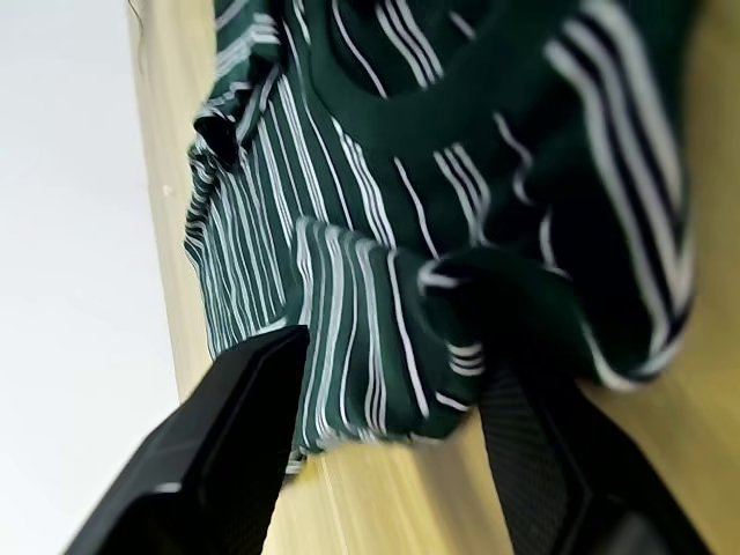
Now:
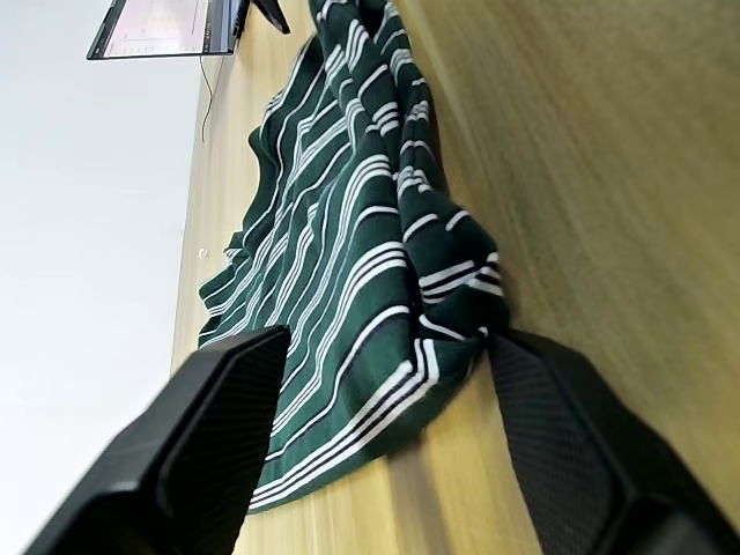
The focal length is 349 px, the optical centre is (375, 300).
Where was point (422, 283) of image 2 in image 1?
moved
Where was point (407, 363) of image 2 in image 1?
moved
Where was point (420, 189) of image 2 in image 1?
moved
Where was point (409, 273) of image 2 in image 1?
moved
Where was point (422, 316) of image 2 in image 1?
moved
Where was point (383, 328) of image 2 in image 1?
moved
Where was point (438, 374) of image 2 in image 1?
moved
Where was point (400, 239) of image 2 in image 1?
moved
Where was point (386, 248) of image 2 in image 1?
moved
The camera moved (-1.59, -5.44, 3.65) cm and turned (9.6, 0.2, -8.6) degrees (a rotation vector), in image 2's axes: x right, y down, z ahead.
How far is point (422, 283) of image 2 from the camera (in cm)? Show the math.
Same point in image 1: it moved, so can't triangulate
Depth by eye: about 10.0 cm
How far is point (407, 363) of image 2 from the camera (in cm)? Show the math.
Same point in image 1: it moved, so can't triangulate
Depth by eye: about 9.9 cm
